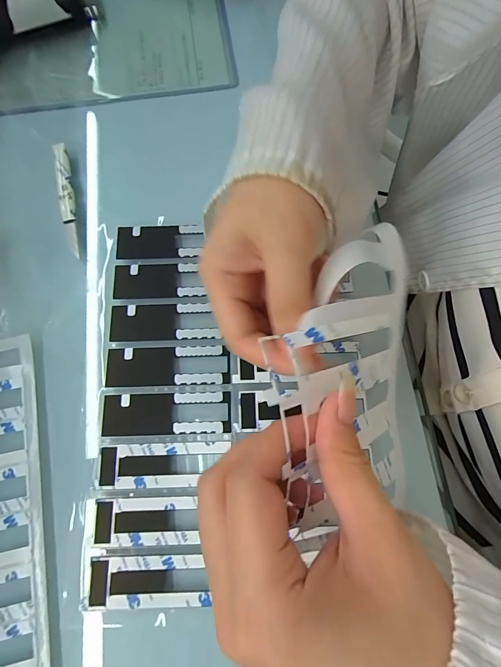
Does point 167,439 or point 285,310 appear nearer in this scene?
point 285,310

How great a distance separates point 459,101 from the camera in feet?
0.824

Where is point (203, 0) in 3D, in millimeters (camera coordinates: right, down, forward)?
(-47, -335, 338)

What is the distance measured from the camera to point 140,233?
0.265 metres

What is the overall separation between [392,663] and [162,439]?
16.4cm

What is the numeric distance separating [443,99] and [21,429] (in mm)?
385

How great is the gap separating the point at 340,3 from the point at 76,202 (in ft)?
0.739

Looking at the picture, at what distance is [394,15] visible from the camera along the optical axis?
0.739 feet

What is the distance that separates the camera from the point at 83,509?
213mm

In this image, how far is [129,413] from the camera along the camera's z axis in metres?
0.229

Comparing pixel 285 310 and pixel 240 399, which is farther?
pixel 240 399

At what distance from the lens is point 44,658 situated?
19.3 centimetres

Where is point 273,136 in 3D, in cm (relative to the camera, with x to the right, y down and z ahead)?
(1.1, -9.2, 15.6)

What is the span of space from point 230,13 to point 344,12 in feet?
0.734

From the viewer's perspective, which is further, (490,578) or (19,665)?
(19,665)

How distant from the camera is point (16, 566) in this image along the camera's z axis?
204 mm

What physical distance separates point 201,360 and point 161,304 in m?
0.053

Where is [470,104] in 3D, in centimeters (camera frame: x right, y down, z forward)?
(16.5, -17.2, 25.2)

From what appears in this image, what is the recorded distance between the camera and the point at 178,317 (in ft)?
0.810

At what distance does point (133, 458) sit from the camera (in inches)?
8.71

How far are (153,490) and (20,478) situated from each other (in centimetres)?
8.7
